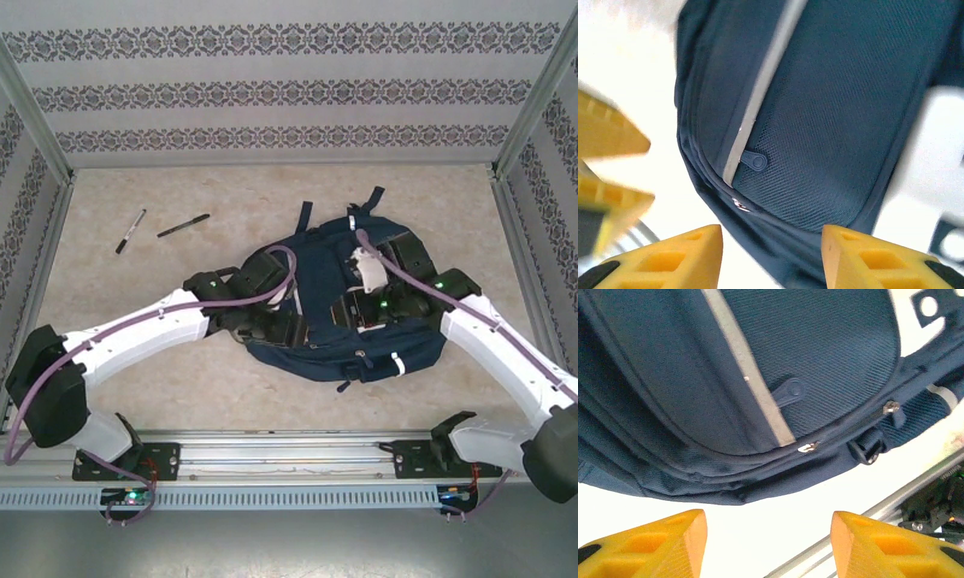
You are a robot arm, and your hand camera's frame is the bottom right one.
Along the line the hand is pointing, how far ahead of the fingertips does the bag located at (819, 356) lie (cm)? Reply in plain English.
The gripper's remaining advance to be level with the bag located at (819, 356) is 7.6 cm.
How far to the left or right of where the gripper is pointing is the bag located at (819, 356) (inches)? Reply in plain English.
The lateral shift required before the jaws line up with the bag located at (819, 356) is 1.2 in right.
